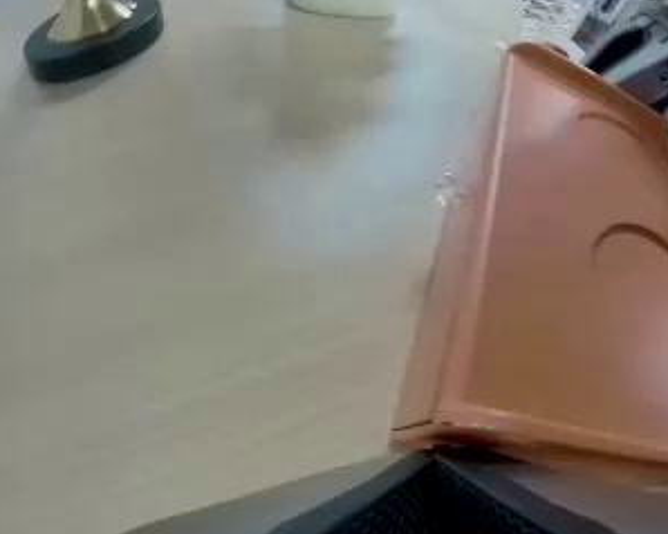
Judging by depth only, is the spot at (182, 122) nearer to the viewer than the spot at (189, 268)? Answer yes or no.

no

What's the depth to the bench at (113, 272) in cm?

The camera is 16.9cm from the bench at (113, 272).

Give me the range from the camera to the spot at (386, 207). Answer in cm.

Close to 20.1cm.

What is the depth value of the spot at (595, 155) in cm?

Roughly 13.2cm.

What distance is the spot at (200, 396) from the camera at in cm?

Somewhere near 14.4cm.

Tell me if the spot at (557, 124) is beyond 26cm from the camera. Answer yes or no.

no

Estimate the camera's range to the spot at (350, 404). Answer in cm.

I'd say 14.5cm.

